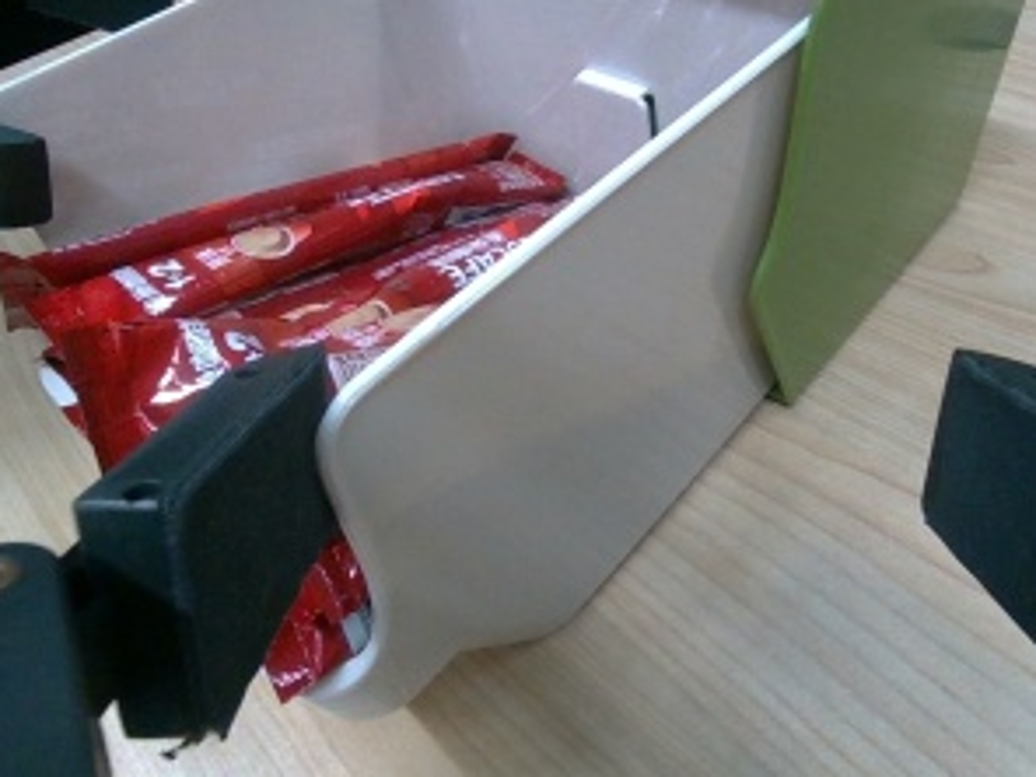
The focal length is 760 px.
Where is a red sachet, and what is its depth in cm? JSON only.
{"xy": [183, 285], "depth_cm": 17.0}
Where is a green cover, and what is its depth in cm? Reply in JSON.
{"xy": [915, 19], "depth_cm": 15.8}
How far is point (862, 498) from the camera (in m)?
0.197
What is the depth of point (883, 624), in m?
0.174
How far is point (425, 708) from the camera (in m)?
0.172
